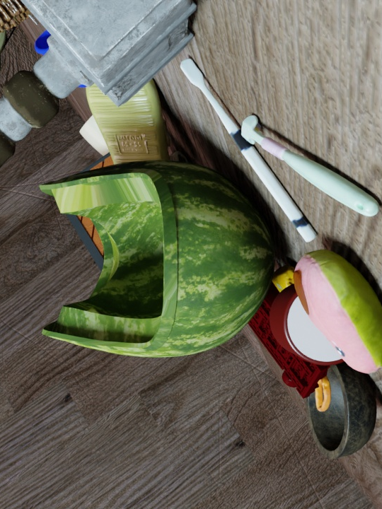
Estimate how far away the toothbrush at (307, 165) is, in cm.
43.2
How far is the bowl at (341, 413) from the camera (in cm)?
78.4
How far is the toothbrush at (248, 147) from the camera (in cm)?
55.1
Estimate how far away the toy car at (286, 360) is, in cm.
78.0
